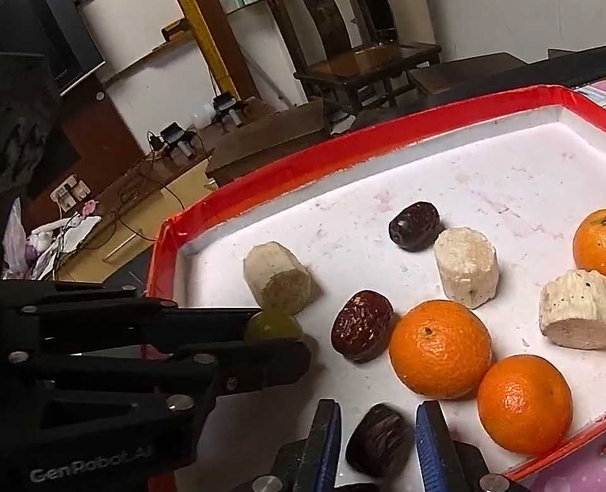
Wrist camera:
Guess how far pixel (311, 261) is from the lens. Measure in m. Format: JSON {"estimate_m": 0.21}
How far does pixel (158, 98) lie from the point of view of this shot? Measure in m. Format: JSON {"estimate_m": 1.76}
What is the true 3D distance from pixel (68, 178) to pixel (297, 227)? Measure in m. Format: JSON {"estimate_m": 1.98}
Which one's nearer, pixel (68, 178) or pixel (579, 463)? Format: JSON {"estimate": "pixel (579, 463)"}
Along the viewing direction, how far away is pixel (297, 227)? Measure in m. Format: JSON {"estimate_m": 0.23}
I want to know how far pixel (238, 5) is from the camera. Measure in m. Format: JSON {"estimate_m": 1.60}
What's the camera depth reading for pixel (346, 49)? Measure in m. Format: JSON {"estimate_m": 1.51}
